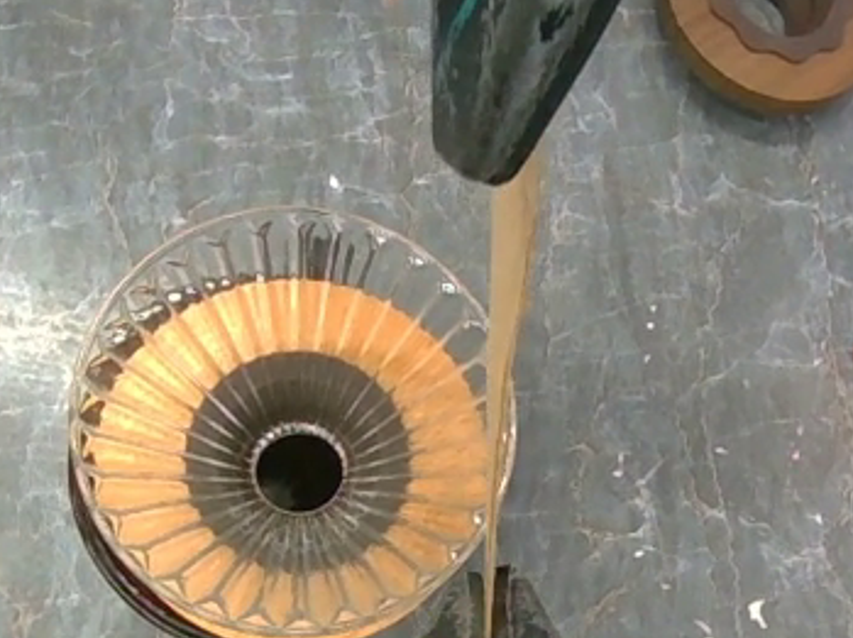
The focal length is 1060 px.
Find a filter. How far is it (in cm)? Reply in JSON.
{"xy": [279, 468], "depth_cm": 28.6}
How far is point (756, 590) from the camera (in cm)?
40.7
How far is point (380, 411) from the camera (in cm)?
28.7
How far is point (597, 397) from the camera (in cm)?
40.5
